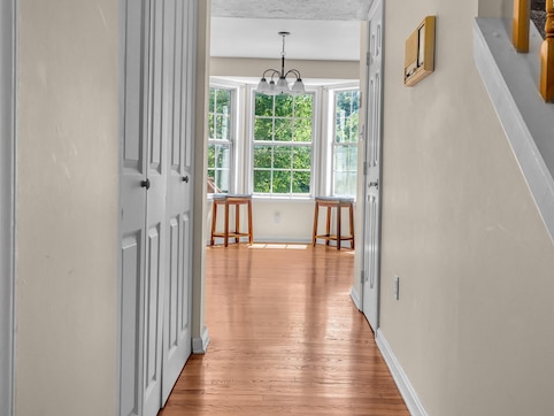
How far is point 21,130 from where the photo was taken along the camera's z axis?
1036 millimetres

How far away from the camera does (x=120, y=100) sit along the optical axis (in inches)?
66.7

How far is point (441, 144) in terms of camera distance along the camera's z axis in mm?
2164

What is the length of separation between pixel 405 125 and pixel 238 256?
446cm

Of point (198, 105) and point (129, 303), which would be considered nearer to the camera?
point (129, 303)

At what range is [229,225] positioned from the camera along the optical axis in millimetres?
8763

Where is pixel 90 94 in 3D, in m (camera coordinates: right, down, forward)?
(-0.45, -0.27, 1.43)

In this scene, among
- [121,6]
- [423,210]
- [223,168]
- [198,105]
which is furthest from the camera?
[223,168]

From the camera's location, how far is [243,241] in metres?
8.70

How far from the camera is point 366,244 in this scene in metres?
4.27

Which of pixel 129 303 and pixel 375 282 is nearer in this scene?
pixel 129 303

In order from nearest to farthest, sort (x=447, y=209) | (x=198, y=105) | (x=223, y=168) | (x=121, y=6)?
1. (x=121, y=6)
2. (x=447, y=209)
3. (x=198, y=105)
4. (x=223, y=168)

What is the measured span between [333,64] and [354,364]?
19.3ft

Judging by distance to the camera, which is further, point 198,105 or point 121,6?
point 198,105

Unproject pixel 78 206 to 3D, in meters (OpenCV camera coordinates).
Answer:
(-0.45, 0.00, 1.36)

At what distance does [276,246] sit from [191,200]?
17.0 ft

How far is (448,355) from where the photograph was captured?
200 cm

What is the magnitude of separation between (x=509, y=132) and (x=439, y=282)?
89 centimetres

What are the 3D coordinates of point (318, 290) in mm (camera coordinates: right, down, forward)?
(370, 723, 5160)

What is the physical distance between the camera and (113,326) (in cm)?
167

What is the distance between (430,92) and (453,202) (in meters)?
0.59

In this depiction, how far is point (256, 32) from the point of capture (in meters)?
6.75

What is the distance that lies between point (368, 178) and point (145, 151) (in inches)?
97.7
